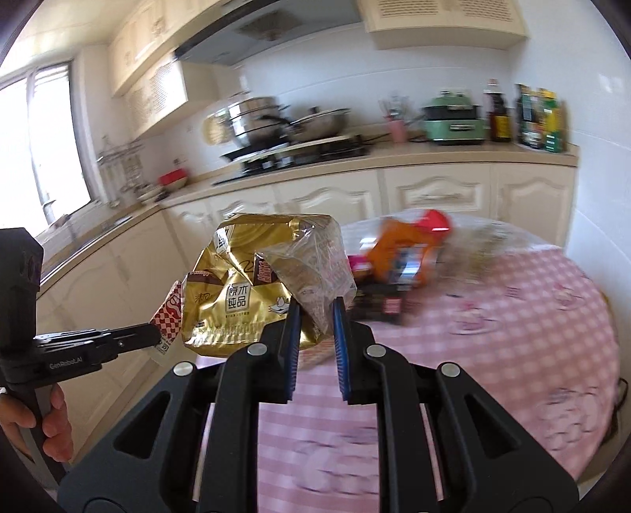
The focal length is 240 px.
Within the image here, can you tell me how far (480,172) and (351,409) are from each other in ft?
2.543

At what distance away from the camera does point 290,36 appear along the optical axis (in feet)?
3.196

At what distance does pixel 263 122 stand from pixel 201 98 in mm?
594

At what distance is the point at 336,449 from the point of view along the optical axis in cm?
14.2

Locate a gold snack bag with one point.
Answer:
(236, 284)

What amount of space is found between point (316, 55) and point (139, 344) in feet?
4.757

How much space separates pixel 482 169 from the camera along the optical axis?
62.4 centimetres

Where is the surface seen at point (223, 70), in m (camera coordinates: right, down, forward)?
(-0.620, -1.163, 1.230)

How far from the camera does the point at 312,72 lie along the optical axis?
1.106m

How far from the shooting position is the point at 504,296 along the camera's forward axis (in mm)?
231

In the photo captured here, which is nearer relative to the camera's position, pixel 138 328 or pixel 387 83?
pixel 138 328

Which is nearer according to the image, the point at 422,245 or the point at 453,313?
the point at 453,313

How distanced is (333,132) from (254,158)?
36.5 centimetres

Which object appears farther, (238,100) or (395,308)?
(238,100)

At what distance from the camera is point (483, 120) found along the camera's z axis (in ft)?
2.142

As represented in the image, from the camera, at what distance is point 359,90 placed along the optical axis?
107.9cm

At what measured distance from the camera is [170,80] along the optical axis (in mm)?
1046

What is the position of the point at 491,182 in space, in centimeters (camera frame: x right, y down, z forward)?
(57.7, -20.6, 63.1)
